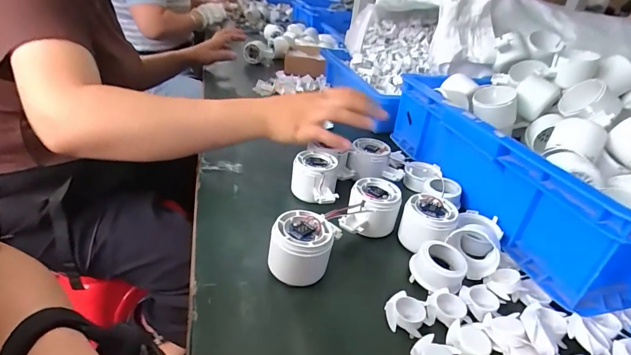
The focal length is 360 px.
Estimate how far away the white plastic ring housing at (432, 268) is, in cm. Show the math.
Opposite edges: (408, 266), (467, 266)
Real size ≈ 6.0 cm
Size in the image = 467 - 408 = 59 px
Distance = focal length * real size / size in the image = 360 * 6.0 / 59 = 36.6 cm
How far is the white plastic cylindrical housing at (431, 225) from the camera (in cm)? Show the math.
Opposite edges: (400, 222), (457, 222)
Real size ≈ 6.6 cm
Size in the image = 457 - 400 = 57 px
Distance = focal length * real size / size in the image = 360 * 6.6 / 57 = 41.7 cm
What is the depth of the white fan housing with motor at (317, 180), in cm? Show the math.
Opposite edges: (314, 151), (314, 203)
Real size ≈ 6.9 cm
Size in the image = 203 - 151 = 52 px
Distance = focal length * real size / size in the image = 360 * 6.9 / 52 = 47.8 cm
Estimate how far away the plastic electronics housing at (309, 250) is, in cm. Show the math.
Opposite edges: (304, 210), (304, 286)
Real size ≈ 7.4 cm
Size in the image = 286 - 210 = 76 px
Distance = focal length * real size / size in the image = 360 * 7.4 / 76 = 35.1 cm
